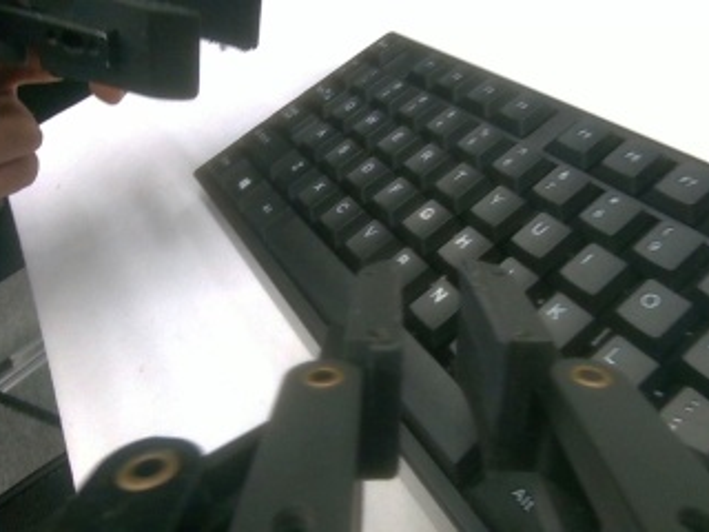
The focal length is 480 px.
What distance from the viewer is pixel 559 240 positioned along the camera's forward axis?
0.140m

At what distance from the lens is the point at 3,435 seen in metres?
1.062

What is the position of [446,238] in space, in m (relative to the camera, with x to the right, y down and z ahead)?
(0.031, -0.009, 0.161)

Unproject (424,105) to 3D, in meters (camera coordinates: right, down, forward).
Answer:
(0.030, -0.068, 0.202)

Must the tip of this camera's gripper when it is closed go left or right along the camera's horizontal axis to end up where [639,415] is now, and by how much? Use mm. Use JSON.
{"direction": "right", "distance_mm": 20}

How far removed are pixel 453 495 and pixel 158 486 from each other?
0.080 m

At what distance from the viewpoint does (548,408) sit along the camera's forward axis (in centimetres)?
6.9

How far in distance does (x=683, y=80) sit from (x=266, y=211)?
179 millimetres

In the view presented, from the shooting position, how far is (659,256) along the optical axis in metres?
0.127

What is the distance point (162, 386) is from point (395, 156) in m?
0.125

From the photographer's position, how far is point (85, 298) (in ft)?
0.755

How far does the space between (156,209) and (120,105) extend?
13.1 cm

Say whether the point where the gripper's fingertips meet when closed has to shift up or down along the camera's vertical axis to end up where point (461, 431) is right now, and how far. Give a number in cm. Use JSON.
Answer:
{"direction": "down", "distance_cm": 3.3}

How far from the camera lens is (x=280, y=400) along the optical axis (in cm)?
6.6

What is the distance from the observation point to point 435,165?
0.586 ft

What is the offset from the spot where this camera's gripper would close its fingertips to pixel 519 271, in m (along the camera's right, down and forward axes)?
(0.032, -0.007, 0.028)

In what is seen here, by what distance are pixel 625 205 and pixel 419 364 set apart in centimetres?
8.1

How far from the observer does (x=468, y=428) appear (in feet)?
0.387

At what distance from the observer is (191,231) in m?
0.234

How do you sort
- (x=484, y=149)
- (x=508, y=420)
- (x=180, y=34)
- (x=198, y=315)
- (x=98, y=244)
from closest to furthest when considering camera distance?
1. (x=508, y=420)
2. (x=180, y=34)
3. (x=484, y=149)
4. (x=198, y=315)
5. (x=98, y=244)

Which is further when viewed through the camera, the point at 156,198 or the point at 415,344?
the point at 156,198

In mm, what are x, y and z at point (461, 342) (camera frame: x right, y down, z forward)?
(23, 16, 101)

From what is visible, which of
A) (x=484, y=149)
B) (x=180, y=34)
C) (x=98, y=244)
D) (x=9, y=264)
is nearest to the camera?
(x=180, y=34)

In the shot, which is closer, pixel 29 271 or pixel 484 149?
pixel 484 149

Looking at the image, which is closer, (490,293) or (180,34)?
(490,293)

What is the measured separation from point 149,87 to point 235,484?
10.5 cm

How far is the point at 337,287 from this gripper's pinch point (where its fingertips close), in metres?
0.054
